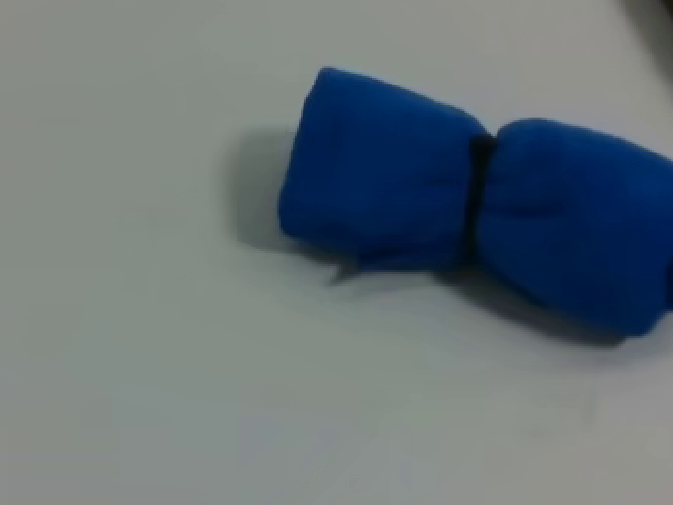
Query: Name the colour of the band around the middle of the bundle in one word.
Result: Black
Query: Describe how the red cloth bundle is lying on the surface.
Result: The cloth bundle is blue, not red, and it lies on its side on the pale surface.
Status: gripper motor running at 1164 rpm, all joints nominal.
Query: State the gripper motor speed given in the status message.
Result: 1164 rpm
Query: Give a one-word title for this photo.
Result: Bundle
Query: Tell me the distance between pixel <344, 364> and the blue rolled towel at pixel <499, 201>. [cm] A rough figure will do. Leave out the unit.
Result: 8
